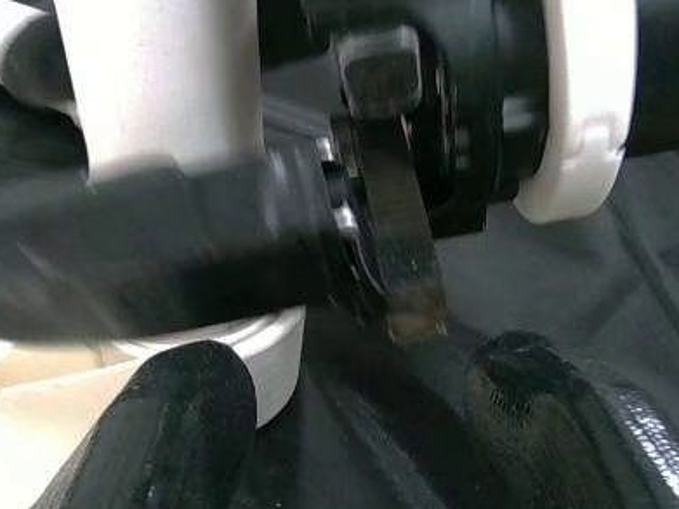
range to the point at (177,388):
78 millimeters.
the point at (377,110) depth value:
103 millimeters.
the point at (210,242) camera distance:
107 millimeters.
the point at (570,461) camera range:
70 millimeters.
